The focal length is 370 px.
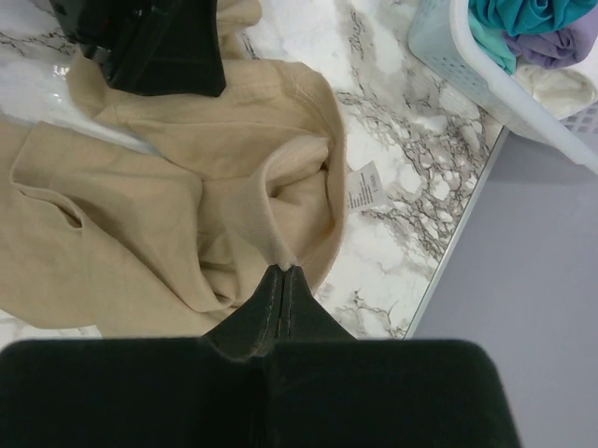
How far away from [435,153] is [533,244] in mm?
149

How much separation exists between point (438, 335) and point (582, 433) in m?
0.16

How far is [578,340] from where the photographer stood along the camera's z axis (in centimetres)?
33.7

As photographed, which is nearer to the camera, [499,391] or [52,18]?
[499,391]

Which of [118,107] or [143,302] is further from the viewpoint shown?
[118,107]

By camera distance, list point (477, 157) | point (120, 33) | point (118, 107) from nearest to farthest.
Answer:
point (120, 33), point (118, 107), point (477, 157)

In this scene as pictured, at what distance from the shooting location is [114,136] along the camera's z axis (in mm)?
272

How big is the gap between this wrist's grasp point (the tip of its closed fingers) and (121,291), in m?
0.13

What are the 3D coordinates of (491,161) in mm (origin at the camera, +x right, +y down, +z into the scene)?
(229, -77, 438)

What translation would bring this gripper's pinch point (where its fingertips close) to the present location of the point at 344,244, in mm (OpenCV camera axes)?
(49, -1, 220)

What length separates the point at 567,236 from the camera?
0.38 meters

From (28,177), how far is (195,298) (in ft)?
0.45

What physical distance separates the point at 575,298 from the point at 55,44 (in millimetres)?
486

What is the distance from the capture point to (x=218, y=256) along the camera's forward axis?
9.70 inches

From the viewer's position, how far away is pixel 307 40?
1.028ft

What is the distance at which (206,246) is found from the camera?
25.0cm

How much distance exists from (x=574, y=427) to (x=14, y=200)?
0.47 metres

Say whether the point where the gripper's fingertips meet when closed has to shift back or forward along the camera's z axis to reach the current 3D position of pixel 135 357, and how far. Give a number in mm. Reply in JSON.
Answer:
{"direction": "back", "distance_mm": 116}

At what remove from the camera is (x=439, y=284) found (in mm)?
457

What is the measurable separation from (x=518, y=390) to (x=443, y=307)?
0.381ft

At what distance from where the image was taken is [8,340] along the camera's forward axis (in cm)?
27.4

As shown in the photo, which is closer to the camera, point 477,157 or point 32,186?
point 32,186

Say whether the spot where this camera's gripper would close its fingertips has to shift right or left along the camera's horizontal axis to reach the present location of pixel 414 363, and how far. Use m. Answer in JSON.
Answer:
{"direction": "right", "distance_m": 0.016}

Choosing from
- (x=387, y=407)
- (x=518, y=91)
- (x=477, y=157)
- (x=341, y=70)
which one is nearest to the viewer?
(x=387, y=407)

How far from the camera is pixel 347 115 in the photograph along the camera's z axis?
0.34 m

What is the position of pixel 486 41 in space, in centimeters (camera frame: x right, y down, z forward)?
(15.5, -15.5, 30.5)

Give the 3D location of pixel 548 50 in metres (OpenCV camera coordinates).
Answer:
(0.221, -0.157, 0.324)
